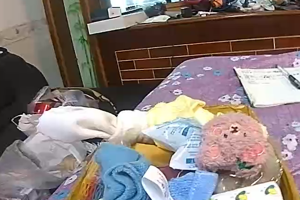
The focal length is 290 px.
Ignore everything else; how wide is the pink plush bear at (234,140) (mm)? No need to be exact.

Roughly 51 mm

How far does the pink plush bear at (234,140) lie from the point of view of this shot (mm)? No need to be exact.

Roughly 206 mm

